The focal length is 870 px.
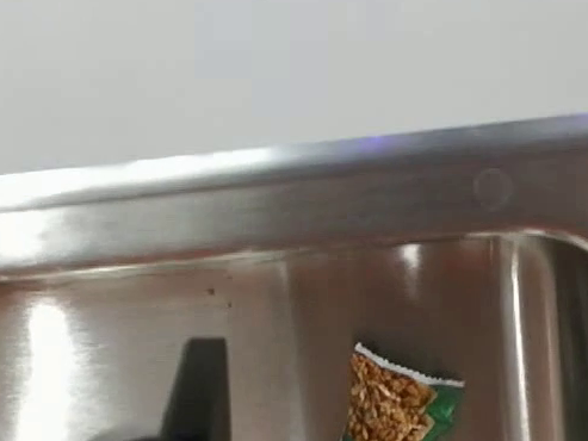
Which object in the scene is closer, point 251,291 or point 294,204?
point 294,204

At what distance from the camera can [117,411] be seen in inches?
16.31

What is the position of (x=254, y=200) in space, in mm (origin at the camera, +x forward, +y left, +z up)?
(291, 13, 6)

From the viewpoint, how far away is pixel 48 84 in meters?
0.30

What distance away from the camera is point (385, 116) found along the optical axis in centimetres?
28.4

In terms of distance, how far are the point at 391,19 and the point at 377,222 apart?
64 millimetres

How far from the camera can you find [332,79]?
0.933 ft

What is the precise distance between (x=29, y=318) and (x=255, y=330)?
0.353 feet

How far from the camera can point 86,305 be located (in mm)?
405

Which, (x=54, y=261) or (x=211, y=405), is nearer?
(x=211, y=405)

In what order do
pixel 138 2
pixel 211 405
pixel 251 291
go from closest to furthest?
pixel 211 405 → pixel 138 2 → pixel 251 291

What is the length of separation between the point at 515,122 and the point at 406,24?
0.152ft

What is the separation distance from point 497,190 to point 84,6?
0.15 m

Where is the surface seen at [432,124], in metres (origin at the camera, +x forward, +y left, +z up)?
(0.283, -0.044, 0.031)

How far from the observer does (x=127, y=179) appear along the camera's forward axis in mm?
296

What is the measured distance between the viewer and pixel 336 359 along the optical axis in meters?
0.39

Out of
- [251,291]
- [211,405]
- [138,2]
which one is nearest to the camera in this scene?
[211,405]

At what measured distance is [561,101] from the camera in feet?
0.91

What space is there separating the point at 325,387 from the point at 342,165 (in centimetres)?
14.4

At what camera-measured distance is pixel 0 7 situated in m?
0.29

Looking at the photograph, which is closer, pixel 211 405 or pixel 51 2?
pixel 211 405

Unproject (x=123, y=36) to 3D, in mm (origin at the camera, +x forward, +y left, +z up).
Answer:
(291, 56, 60)

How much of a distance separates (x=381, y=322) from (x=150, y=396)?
11.7cm
